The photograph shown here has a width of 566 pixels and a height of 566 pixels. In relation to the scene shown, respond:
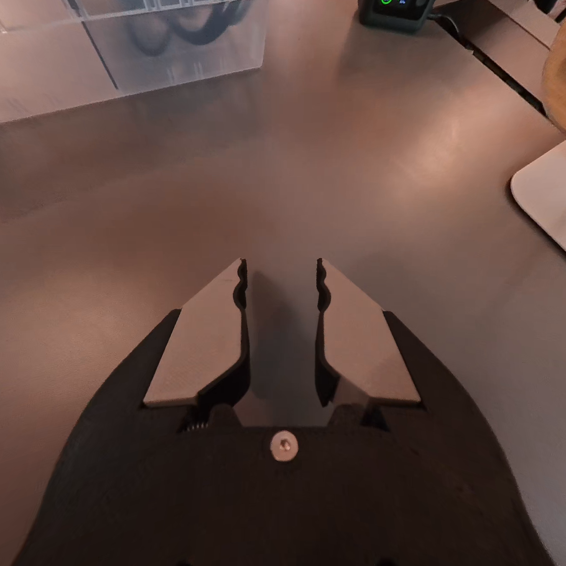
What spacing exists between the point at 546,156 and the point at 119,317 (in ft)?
1.292

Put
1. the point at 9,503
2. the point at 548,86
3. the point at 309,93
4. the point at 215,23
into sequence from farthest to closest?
the point at 309,93 > the point at 215,23 > the point at 548,86 > the point at 9,503

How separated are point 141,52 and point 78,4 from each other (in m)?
0.040

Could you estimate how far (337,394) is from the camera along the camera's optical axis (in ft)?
0.231

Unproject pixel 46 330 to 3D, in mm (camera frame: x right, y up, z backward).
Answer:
(-140, -28, -141)

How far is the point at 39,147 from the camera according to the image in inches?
7.05

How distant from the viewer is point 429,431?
56 mm

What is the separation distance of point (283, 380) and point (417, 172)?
0.210m

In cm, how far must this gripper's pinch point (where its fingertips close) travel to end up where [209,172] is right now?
10.1

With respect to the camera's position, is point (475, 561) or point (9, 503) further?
point (9, 503)

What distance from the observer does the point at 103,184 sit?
175 mm

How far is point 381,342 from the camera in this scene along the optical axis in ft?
0.260

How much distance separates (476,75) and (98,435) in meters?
0.429

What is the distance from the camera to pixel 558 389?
0.531 ft

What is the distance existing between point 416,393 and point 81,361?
0.562 feet

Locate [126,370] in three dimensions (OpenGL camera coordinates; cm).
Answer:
(-4.6, -2.6, -6.9)

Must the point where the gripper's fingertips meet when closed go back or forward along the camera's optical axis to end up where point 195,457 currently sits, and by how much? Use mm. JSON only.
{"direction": "back", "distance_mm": 105}

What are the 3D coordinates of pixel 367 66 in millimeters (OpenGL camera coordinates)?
(89, 230, -252)

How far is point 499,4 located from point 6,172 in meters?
0.594

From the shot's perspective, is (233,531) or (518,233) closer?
(233,531)

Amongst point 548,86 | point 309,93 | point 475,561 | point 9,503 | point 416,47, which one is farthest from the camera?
point 416,47

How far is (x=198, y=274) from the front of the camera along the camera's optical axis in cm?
16.2

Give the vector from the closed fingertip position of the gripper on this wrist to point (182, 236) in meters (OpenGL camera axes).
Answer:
(-0.071, 0.020, -0.017)

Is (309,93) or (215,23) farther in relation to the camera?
(309,93)

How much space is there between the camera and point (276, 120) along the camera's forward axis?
0.214m

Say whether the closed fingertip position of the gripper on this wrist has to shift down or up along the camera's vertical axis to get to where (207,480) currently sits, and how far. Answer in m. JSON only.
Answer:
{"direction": "down", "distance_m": 0.051}

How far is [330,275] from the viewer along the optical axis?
11.6 centimetres
